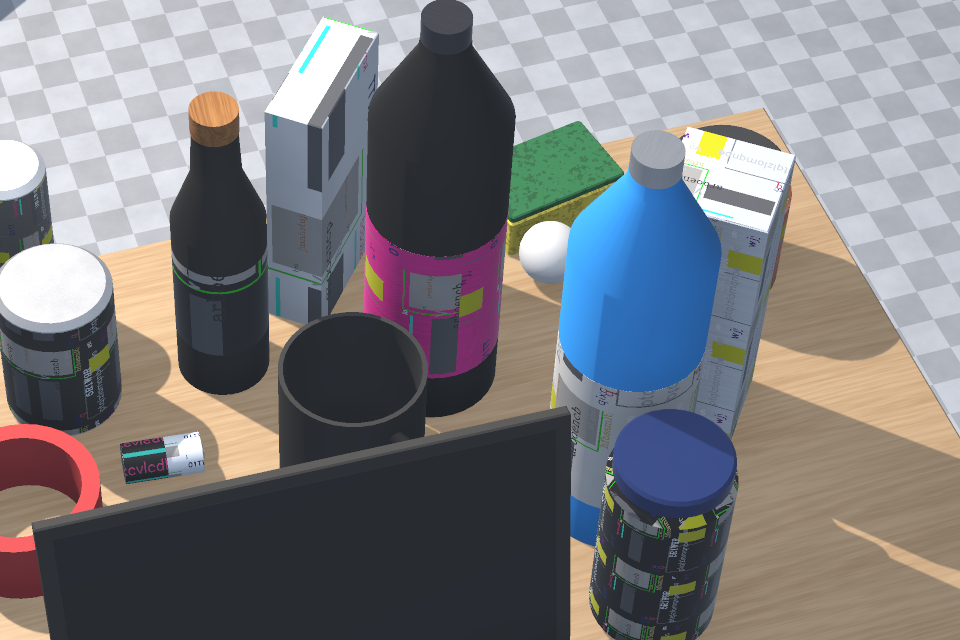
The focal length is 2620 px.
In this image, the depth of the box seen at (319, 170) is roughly 1.63 m.
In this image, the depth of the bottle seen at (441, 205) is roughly 1.55 m.
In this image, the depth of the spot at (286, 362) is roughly 1.59 m.
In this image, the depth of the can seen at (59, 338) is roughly 1.60 m.
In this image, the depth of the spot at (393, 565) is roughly 1.49 m.
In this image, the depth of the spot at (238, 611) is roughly 1.47 m.
